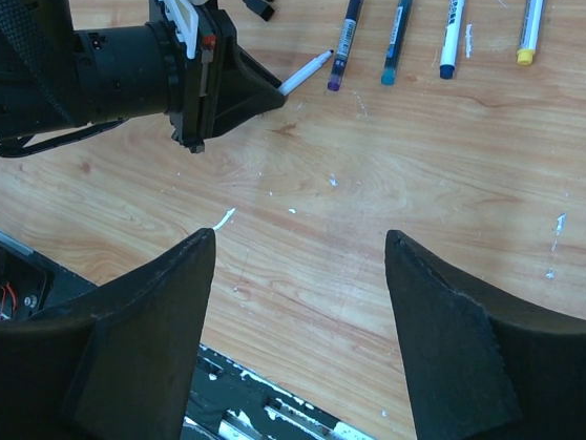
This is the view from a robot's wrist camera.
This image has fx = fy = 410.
Q1. If an outpainting tool extended the scene outward past the teal pen seen at (393, 54), away from the black cap seen at (262, 8), which border would grow, left or right?
A1. right

Q2. Held up as a printed transparency and seen from its reverse side, which side of the black cap seen at (262, 8) would the teal pen seen at (393, 54) be on, right or left?
A2. left

